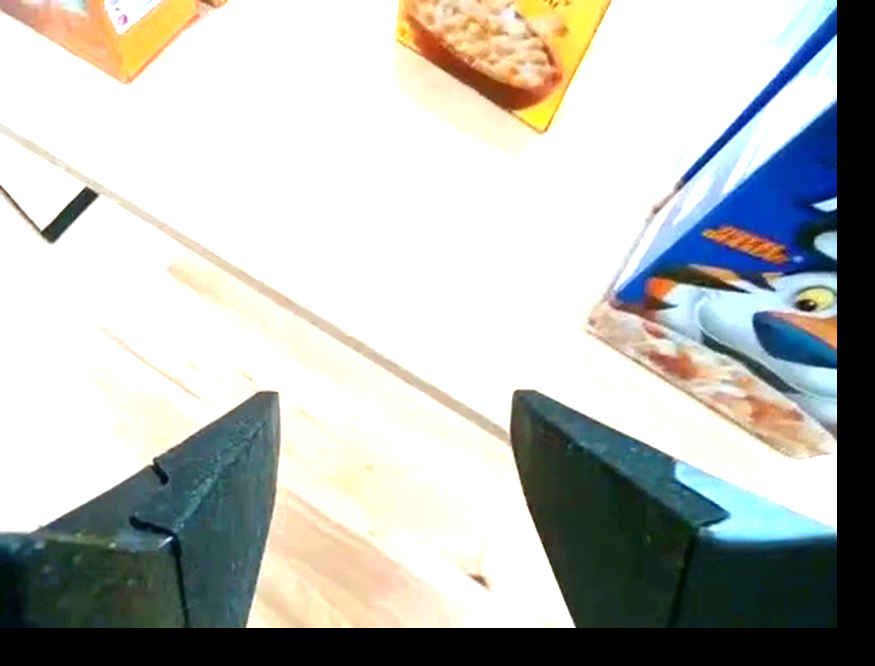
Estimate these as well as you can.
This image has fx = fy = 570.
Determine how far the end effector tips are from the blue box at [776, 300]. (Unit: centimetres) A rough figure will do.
Estimated at 9 cm.
